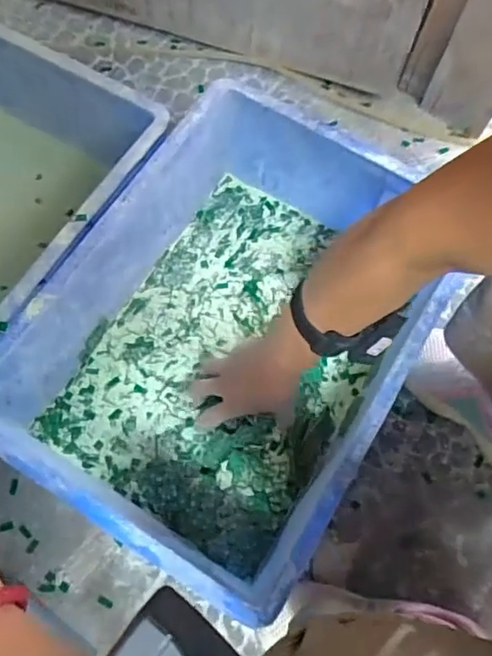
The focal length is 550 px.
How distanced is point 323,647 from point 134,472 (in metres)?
0.413

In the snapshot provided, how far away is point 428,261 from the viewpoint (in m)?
0.370

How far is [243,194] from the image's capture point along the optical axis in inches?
30.45

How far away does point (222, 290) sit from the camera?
28.39 inches

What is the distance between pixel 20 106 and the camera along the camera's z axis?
0.784 meters

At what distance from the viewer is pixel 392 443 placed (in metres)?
0.675

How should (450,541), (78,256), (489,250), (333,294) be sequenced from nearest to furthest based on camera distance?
1. (489,250)
2. (333,294)
3. (78,256)
4. (450,541)

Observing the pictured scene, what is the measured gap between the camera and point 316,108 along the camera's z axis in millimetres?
851

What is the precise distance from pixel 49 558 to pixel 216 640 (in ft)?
1.703

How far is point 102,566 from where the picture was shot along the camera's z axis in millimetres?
617

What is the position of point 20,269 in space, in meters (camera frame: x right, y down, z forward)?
(-0.298, -0.077, 0.732)

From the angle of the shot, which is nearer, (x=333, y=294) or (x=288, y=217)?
(x=333, y=294)

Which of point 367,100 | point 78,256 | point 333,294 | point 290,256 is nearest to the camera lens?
point 333,294

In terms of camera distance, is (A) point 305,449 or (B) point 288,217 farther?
(B) point 288,217

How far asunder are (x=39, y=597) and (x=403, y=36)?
32.36 inches

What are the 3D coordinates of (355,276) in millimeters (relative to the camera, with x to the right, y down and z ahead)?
(80, -38, 405)

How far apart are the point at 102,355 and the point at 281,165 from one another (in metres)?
0.331

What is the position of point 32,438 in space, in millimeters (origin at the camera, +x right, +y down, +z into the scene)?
(-252, 130, 650)

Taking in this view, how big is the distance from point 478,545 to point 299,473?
21.9cm

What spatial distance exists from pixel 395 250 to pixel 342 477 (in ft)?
0.727

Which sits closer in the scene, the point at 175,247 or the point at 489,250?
the point at 489,250

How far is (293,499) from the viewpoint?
609 mm

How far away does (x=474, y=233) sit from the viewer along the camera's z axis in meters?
0.328
